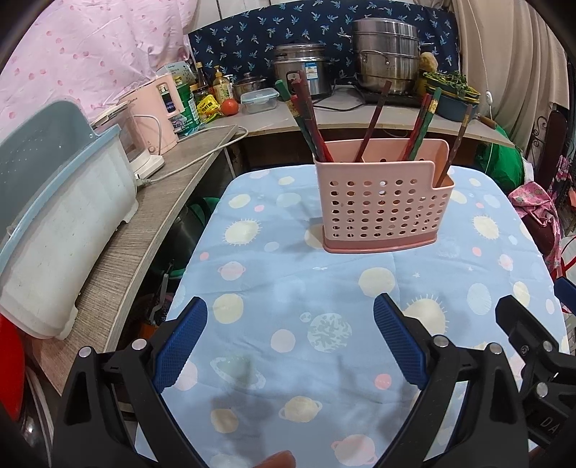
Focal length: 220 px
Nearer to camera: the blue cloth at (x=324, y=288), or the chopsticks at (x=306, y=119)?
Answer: the chopsticks
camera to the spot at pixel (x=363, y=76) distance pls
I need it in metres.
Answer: 0.679 m
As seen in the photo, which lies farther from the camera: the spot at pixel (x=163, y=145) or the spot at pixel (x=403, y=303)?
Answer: the spot at pixel (x=163, y=145)
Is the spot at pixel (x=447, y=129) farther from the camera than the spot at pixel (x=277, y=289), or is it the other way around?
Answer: the spot at pixel (x=447, y=129)
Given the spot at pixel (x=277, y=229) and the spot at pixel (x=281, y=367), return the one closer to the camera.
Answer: the spot at pixel (x=281, y=367)
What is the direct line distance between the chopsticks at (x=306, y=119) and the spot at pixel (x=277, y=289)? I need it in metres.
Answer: 0.213 m
